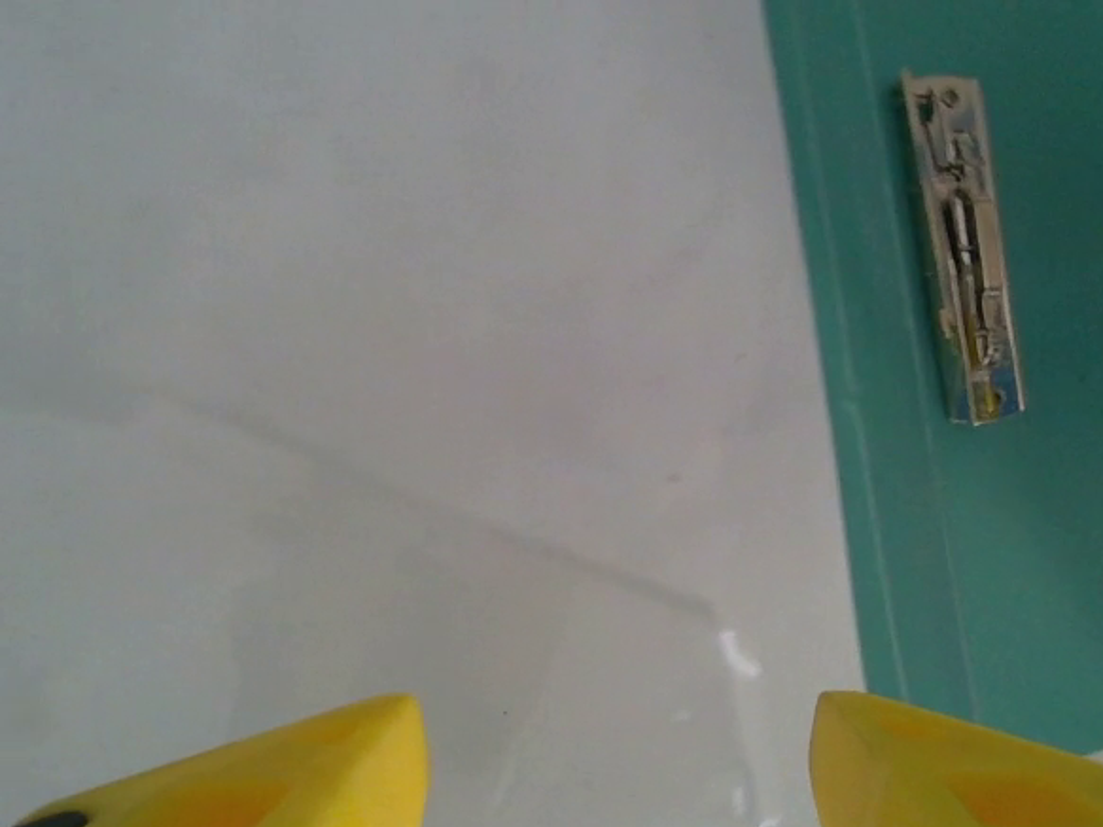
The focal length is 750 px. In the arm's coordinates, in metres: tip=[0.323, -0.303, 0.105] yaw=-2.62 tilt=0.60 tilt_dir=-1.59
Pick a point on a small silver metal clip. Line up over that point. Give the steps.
Small silver metal clip: pixel (948, 123)
Going straight down, the gripper lands at: (497, 624)
Gap right in the image ≈ 0.127 m
Gap up in the image ≈ 0.133 m
Image right, in the arm's axes = (cos(yaw), sin(yaw)) = (cos(-2.62), sin(-2.62)) = (-0.867, -0.498)
Image up, in the arm's axes = (-sin(yaw), cos(yaw)) = (0.498, -0.867)
Move = gap right * image right + gap up * image up = 0.127 * (-0.867, -0.498) + 0.133 * (0.498, -0.867) = (-0.044, -0.179) m
Target = tip + move = (0.323, -0.303) + (-0.044, -0.179) = (0.279, -0.482) m
Length of the move = sqrt((-0.044)^2 + (-0.179)^2) = 0.184 m
Lined up already (within 0.02 m)? 0.184 >= 0.02, so no
